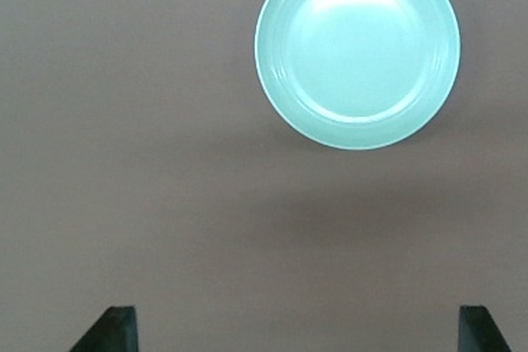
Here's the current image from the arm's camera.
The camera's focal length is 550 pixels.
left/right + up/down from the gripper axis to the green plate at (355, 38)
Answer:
Shift 3.1 centimetres right and 10.1 centimetres up.
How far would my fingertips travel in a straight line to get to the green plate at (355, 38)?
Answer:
It's 40.4 centimetres.
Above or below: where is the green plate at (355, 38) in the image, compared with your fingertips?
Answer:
The green plate at (355, 38) appears above the fingertips in the image.
